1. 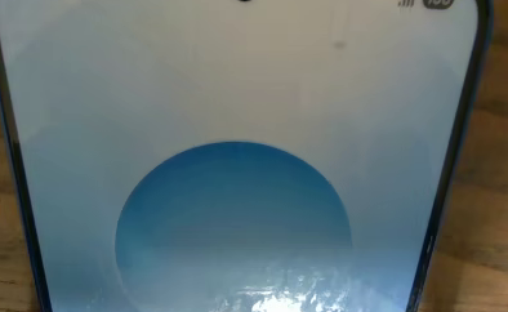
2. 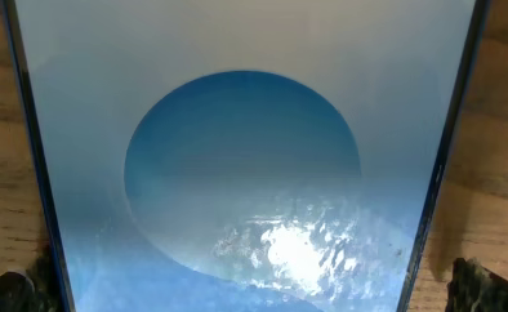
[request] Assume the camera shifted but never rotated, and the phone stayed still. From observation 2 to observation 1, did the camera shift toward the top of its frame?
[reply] Yes
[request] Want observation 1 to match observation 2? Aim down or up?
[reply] Down
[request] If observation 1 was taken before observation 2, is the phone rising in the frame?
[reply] Yes
